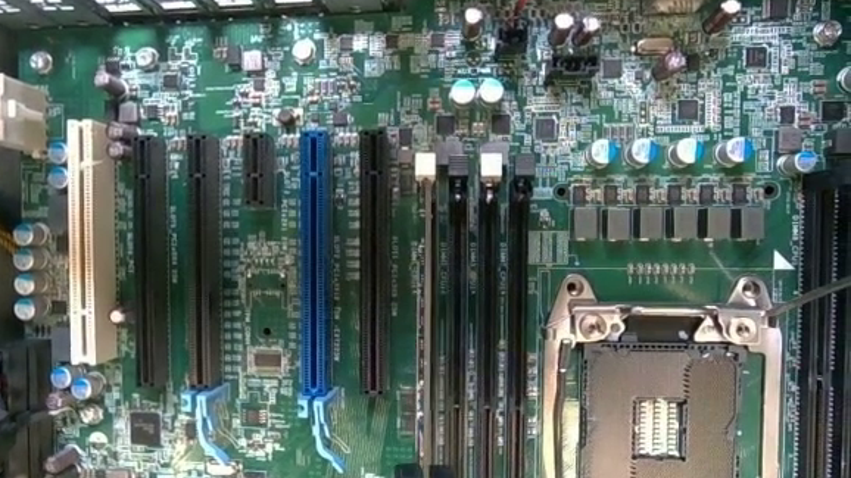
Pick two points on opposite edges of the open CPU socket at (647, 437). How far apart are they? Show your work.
Actual size ~ 7.7 cm
Edge pixels: (542, 436), (779, 439)
Size in the image = sqrt((779 - 542)**2 + (439 - 436)**2) = 237 px
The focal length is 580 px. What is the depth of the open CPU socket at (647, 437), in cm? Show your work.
Distance = focal length * actual size / size in the image = 580 * 7.7 / 237 = 18.8 cm
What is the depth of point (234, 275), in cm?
21.1
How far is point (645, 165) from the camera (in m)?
0.192
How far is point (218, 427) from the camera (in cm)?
21.3
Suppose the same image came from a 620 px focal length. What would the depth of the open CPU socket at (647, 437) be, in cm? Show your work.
Distance = focal length * actual size / size in the image = 620 * 7.7 / 237 = 20.1 cm
